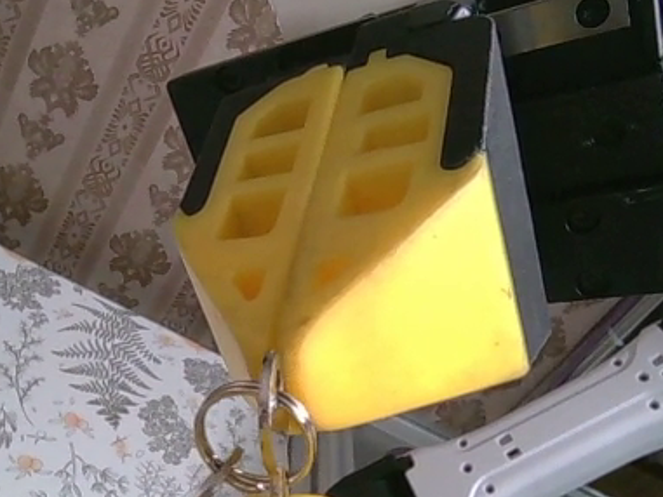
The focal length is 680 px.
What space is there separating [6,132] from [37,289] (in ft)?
0.543

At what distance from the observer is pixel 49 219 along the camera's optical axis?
687 millimetres

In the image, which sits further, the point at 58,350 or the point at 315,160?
the point at 58,350

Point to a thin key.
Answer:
(274,477)

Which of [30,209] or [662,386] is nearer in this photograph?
[662,386]

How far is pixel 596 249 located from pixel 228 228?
0.088 meters

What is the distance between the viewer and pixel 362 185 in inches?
4.05

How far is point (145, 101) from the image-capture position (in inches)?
25.12

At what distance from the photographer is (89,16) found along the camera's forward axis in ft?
1.978

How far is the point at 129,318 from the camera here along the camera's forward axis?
25.52 inches

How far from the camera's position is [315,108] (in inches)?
4.57

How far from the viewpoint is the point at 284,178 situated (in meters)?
0.109

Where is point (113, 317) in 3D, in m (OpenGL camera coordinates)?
(-0.209, -0.066, -0.635)

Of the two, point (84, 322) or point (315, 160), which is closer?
point (315, 160)

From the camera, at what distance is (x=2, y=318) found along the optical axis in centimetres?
54.8

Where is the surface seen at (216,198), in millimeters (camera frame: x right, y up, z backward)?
(-19, 8, -113)

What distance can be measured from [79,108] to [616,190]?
0.585m

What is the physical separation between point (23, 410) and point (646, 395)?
1.384ft
